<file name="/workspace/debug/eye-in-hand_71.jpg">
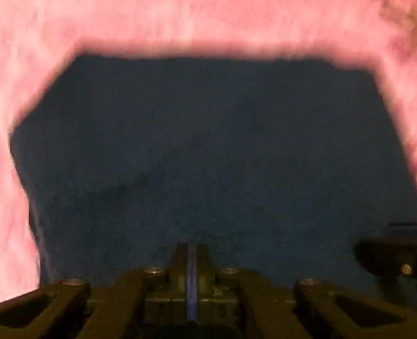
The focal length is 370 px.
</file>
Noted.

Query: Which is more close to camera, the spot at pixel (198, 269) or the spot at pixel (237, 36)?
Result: The spot at pixel (198, 269)
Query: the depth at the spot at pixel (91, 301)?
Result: 0.088 m
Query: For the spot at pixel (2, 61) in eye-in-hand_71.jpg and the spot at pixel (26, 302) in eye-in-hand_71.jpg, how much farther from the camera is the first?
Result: 0.246 m
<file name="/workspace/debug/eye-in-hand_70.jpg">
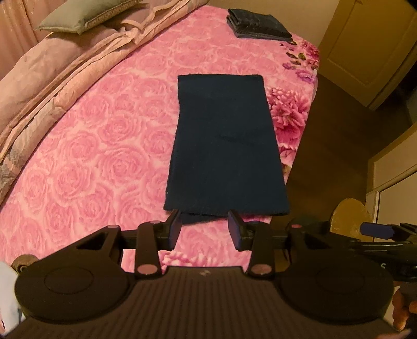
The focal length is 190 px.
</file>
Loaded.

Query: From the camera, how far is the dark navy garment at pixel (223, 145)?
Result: 0.491 m
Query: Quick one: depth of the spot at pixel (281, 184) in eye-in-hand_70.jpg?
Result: 0.451 m
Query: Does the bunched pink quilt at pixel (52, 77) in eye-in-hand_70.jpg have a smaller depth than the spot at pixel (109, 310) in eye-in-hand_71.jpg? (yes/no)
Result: No
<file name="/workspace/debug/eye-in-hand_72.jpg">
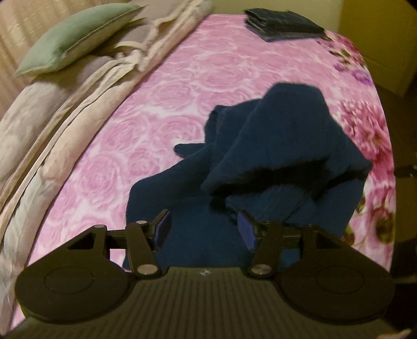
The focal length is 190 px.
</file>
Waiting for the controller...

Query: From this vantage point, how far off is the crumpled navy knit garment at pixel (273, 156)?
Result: 0.185 m
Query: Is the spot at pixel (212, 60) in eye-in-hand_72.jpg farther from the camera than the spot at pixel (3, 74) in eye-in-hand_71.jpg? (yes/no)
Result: Yes
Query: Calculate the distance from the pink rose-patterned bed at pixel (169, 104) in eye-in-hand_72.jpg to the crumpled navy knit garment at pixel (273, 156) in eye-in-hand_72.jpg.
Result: 0.364 m
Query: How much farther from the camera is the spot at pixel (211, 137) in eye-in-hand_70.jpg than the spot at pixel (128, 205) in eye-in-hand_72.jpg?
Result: 0.209 m
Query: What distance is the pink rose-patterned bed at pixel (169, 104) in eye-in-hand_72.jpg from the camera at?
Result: 0.475 m
